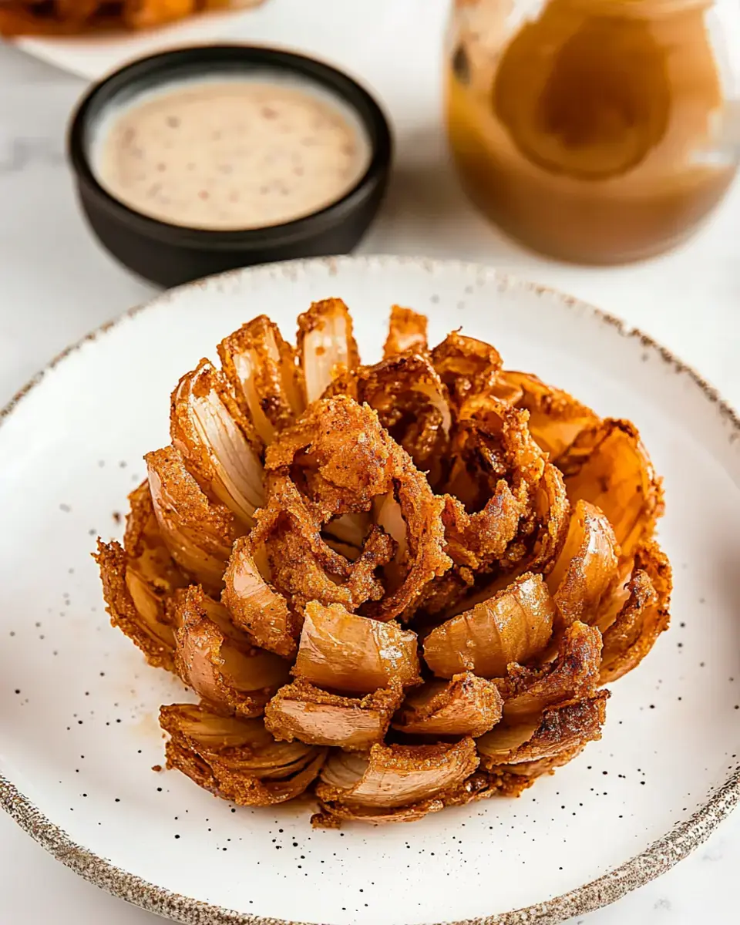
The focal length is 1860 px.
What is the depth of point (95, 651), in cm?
42.3
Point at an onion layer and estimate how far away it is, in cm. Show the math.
Position in the image: (494, 632)
Endpoints: (429, 666), (551, 601)
Size in the image = sqrt((551 - 429)**2 + (666 - 601)**2) = 138 px
Physical size ~ 2.8 cm
Distance = focal length * physical size / size in the image = 1860 * 2.8 / 138 = 37.7 cm
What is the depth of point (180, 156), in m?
0.579
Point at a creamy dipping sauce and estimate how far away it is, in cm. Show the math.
Position in the image: (231, 154)
Endpoints: (95, 160), (367, 152)
Size in the image = sqrt((367 - 95)**2 + (160 - 152)**2) = 272 px
Physical size ~ 8.5 cm
Distance = focal length * physical size / size in the image = 1860 * 8.5 / 272 = 58.1 cm
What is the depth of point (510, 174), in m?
0.542
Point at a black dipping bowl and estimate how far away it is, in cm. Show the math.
Position in the image: (226, 248)
Endpoints: (79, 181), (389, 162)
Size in the image = sqrt((389 - 79)**2 + (181 - 162)**2) = 311 px
Physical size ~ 9.1 cm
Distance = focal length * physical size / size in the image = 1860 * 9.1 / 311 = 54.4 cm
